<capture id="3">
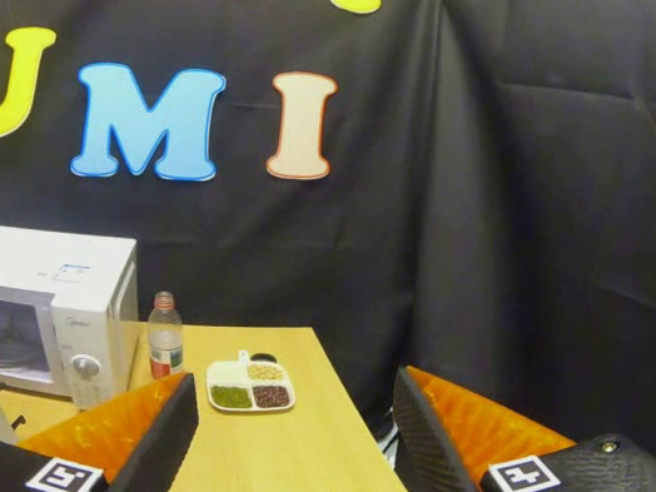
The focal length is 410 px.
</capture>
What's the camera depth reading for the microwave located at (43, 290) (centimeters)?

The camera is 44.4 cm from the microwave located at (43, 290).

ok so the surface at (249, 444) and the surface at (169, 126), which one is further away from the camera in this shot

The surface at (169, 126) is further.

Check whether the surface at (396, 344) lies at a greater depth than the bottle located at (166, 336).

yes

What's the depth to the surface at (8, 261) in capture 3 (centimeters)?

49.1 cm.

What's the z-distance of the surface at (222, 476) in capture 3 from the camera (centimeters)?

Looks like 47.1 cm.

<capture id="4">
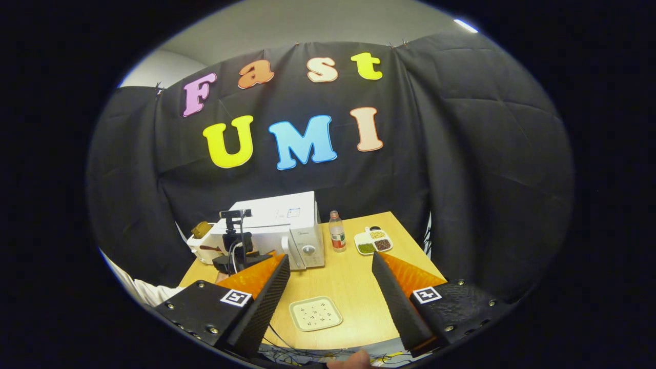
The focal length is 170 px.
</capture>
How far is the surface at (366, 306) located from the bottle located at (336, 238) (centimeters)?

Somewhere around 32.5 cm.

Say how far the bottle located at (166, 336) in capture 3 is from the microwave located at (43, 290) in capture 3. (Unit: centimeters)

~21.2 cm

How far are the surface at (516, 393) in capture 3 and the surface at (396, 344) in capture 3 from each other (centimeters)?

That's roughly 38.6 cm.

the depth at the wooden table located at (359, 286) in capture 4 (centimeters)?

46.6 cm from the camera.

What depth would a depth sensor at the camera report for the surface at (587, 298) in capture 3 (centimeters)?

Looks like 62.8 cm.

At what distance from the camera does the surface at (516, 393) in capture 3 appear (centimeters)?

Roughly 76.7 cm from the viewpoint.

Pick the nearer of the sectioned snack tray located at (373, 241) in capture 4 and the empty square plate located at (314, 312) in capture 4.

Should be the empty square plate.

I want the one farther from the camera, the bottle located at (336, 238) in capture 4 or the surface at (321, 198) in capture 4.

The surface at (321, 198) in capture 4, by depth.

